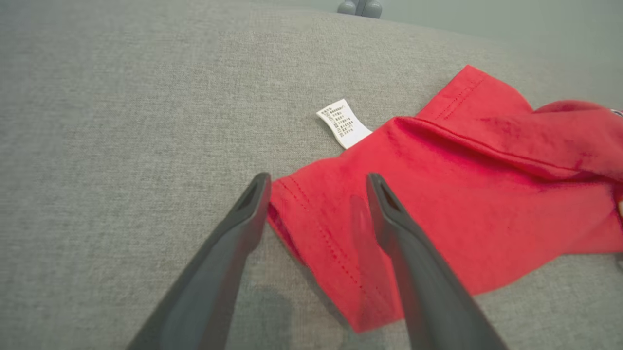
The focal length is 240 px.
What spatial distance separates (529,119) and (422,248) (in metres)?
0.130

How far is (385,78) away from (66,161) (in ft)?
0.684

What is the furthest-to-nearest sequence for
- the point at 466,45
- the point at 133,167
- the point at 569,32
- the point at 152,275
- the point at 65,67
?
the point at 569,32 → the point at 466,45 → the point at 65,67 → the point at 133,167 → the point at 152,275

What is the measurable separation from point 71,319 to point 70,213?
46 millimetres

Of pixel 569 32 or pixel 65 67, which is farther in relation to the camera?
pixel 569 32

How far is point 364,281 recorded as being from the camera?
0.103 m

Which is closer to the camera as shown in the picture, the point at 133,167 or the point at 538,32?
the point at 133,167

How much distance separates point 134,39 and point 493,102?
0.268m

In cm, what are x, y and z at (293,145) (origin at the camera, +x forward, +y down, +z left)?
(14.0, -1.3, 1.1)

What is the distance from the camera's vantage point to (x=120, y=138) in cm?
12.6

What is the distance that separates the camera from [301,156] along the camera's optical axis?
0.450 feet

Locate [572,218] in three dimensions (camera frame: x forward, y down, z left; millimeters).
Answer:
(124, 29, -145)

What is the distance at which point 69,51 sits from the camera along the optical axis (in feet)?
0.500

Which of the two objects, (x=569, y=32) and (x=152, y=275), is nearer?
(x=152, y=275)

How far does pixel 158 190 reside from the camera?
11.6 centimetres

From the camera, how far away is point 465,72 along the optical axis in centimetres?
17.9

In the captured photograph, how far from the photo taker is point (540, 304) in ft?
0.389

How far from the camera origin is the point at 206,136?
0.440ft

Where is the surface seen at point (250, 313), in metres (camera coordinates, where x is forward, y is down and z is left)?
(0.098, 0.063, 0.026)

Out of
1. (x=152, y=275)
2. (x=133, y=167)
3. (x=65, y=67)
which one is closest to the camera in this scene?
(x=152, y=275)

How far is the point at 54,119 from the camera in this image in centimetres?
12.6

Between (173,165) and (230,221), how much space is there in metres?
0.068

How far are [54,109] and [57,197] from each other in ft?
0.195
